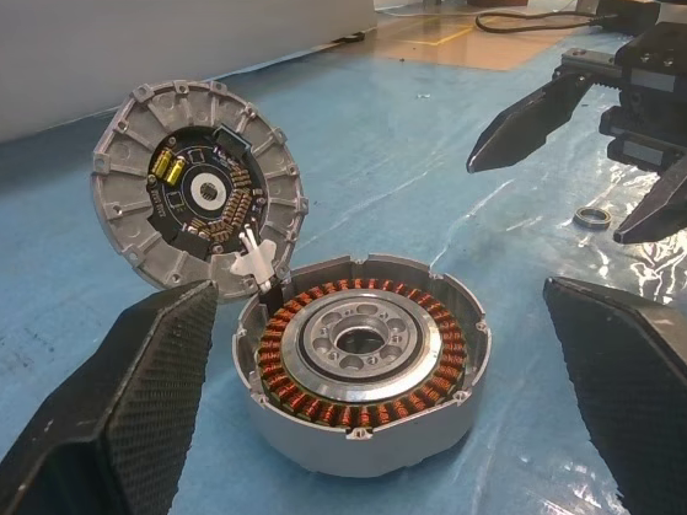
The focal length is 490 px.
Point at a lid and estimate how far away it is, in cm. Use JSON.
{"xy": [194, 169], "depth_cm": 19.2}
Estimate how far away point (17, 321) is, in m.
0.24
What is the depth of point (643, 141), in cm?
20.9
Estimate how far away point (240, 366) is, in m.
0.17
